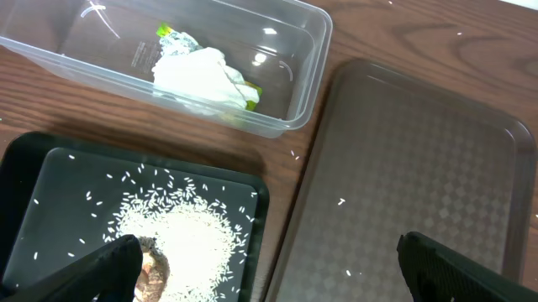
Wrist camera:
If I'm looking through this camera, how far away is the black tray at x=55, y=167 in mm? 311 mm
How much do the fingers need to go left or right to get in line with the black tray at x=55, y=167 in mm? left: 248 mm
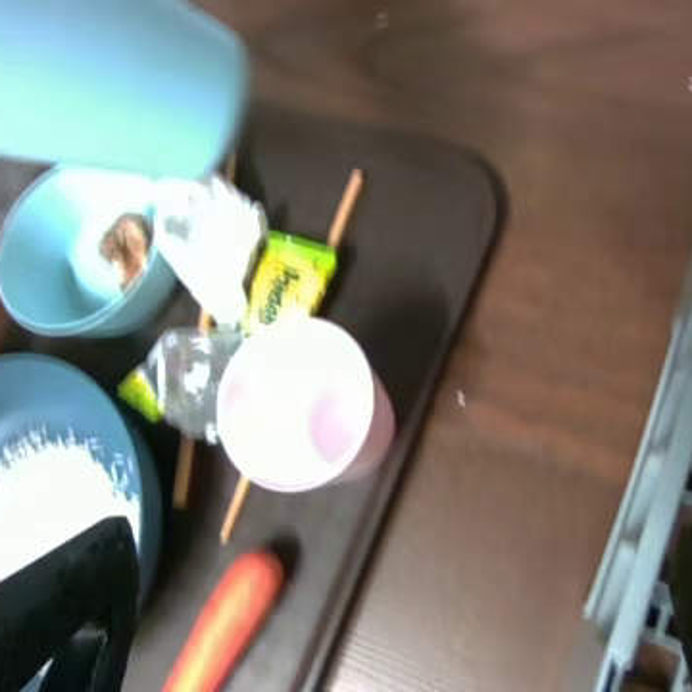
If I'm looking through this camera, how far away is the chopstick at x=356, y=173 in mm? 408 mm
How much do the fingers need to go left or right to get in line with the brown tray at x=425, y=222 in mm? right: 6 mm
